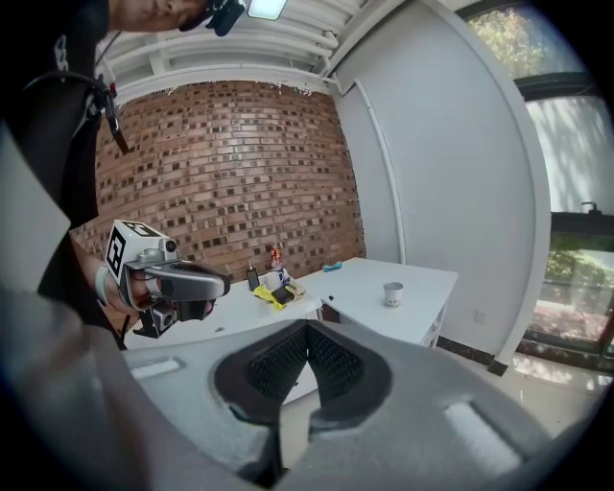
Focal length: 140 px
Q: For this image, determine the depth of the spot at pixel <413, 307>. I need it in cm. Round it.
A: approx. 46 centimeters
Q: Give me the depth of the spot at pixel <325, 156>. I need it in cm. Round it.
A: approx. 116 centimeters
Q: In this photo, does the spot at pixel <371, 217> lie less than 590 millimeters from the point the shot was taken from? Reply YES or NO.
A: NO
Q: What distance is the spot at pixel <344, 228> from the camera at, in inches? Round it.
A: approx. 51 inches
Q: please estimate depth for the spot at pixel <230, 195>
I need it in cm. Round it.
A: approx. 86 centimeters
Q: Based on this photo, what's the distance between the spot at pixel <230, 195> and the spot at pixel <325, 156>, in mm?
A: approx. 857 millimeters
